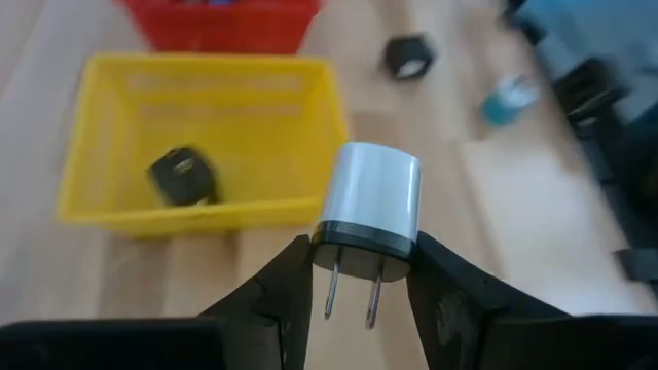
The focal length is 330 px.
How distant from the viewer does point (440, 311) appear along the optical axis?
77 millimetres

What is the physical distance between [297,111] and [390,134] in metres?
0.085

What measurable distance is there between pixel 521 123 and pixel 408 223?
30.8 cm

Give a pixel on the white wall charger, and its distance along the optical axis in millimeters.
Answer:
(372, 210), 91 millimeters

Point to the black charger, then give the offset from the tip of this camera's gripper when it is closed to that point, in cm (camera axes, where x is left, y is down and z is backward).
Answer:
(184, 177), offset (9.5, -2.5, -8.3)

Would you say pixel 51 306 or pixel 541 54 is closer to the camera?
pixel 51 306

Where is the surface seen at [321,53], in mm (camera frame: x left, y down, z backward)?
(10, -132, -328)

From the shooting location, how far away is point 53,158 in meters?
0.225

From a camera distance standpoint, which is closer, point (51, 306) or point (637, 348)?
point (637, 348)

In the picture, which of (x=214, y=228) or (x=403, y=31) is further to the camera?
(x=403, y=31)

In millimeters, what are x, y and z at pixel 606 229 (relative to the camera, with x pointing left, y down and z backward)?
(-243, 37, -291)

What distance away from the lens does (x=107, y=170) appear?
0.627 feet

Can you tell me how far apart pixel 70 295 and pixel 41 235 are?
0.144 ft

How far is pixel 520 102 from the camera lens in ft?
0.980

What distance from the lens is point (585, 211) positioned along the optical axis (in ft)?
0.975

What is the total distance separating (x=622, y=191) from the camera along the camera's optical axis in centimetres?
31.8

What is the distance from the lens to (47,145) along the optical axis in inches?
9.02

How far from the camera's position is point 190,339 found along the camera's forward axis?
35mm

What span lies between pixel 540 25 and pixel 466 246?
34.1cm
